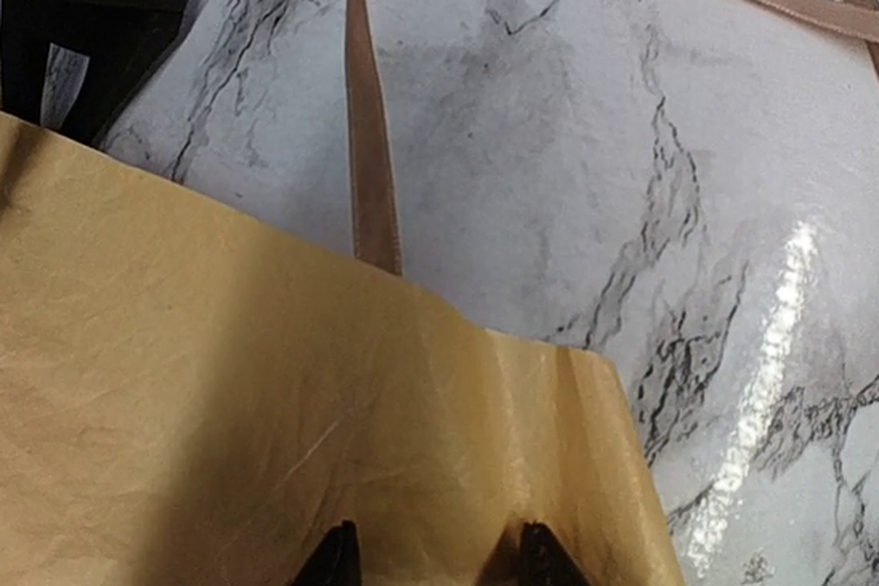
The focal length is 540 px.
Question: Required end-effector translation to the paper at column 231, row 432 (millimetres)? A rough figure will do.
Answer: 45 mm left, then 10 mm up, then 21 mm forward

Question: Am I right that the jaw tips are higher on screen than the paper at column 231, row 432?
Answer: no

